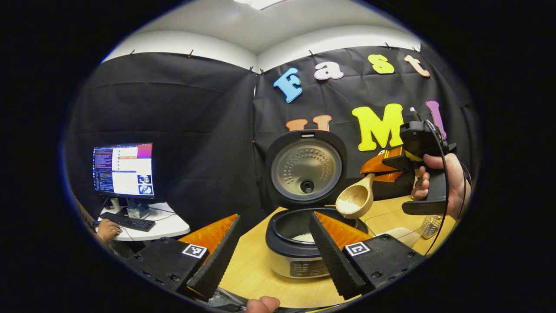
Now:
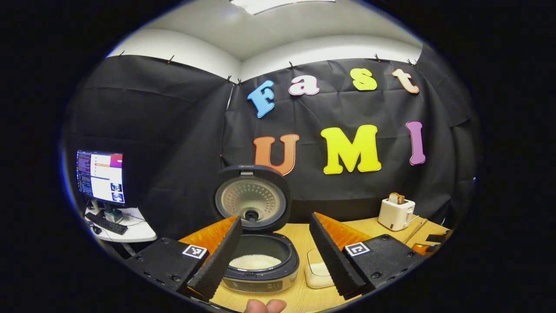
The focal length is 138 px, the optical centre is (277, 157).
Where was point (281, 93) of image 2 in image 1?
[307, 78]
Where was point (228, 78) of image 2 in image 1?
[250, 69]
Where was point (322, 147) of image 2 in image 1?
[354, 125]
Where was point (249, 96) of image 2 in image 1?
[275, 84]
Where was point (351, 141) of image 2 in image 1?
[380, 119]
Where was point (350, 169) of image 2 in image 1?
[383, 145]
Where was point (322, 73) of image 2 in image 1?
[342, 59]
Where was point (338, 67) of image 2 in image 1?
[355, 53]
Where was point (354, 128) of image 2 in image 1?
[382, 107]
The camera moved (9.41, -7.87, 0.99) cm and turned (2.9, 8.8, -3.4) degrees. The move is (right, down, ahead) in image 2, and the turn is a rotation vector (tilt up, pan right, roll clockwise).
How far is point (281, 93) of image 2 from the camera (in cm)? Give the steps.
Same point in image 1: (307, 78)
Lens distortion: too large to triangulate
Estimated depth ≈ 90.2 cm
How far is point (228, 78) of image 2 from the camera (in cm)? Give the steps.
Same point in image 1: (250, 69)
Lens distortion: too large to triangulate
Estimated depth ≈ 101.0 cm
